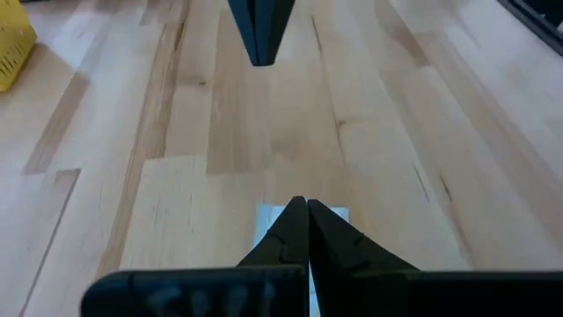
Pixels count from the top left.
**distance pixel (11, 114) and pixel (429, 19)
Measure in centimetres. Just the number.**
37.4

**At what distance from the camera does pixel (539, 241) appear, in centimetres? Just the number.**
14.1

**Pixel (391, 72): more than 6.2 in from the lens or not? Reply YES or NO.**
YES.

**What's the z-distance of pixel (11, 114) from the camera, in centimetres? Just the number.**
23.1

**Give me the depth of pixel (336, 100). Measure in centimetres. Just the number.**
21.1

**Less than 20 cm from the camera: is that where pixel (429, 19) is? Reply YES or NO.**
NO.

